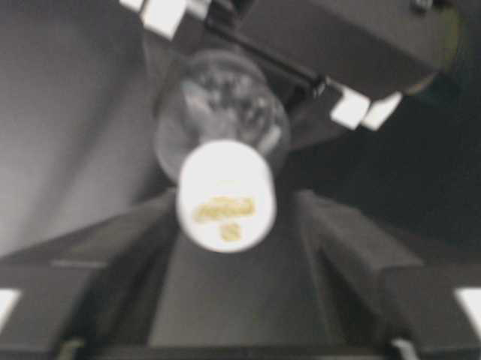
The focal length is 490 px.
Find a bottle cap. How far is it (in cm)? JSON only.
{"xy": [225, 195], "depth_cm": 15.6}
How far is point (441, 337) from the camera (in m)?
0.077
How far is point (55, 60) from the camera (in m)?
0.331
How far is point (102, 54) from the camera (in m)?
0.331
